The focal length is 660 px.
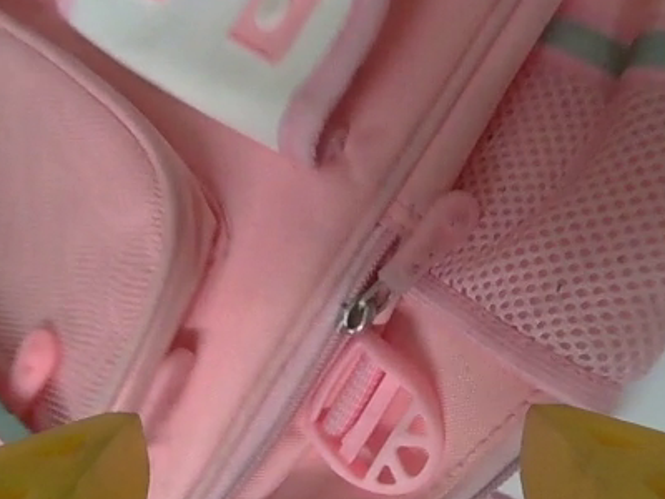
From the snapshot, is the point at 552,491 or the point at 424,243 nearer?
the point at 552,491

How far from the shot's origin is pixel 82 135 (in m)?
0.197

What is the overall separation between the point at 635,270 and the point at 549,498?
0.076 m

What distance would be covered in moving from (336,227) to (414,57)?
0.153 ft

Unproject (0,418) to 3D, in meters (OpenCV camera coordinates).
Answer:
(-0.094, 0.048, 0.186)

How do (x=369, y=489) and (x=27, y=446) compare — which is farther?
(x=369, y=489)

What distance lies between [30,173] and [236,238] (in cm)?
8.6

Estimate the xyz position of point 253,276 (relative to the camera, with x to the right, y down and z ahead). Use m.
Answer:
(-0.020, 0.007, 0.169)

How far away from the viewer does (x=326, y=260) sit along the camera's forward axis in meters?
0.165

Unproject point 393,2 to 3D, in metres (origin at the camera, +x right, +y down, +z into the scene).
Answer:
(0.015, -0.063, 0.163)

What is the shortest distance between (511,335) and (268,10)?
0.334ft

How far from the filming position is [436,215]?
16.1 cm

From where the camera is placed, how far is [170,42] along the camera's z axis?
0.607 feet

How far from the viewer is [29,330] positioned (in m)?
0.197

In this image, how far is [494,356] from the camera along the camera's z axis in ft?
0.508

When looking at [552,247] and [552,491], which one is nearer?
[552,491]

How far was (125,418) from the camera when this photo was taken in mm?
88

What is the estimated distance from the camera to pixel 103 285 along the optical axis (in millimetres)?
186

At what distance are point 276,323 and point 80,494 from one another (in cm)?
9.7

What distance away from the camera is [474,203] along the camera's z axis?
16.2 centimetres

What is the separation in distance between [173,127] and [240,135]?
25mm
